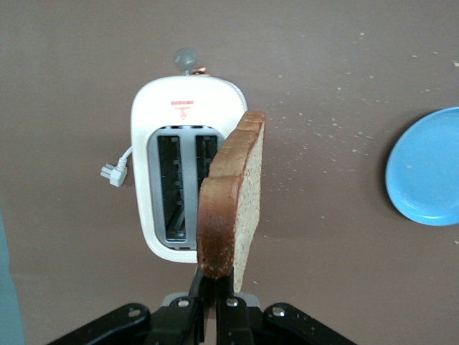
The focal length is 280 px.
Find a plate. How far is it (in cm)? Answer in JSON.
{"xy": [423, 163], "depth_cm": 45.7}
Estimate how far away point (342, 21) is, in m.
0.408
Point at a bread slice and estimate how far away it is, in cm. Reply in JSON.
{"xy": [228, 208], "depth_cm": 13.5}
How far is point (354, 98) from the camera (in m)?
0.438
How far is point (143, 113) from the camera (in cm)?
28.8
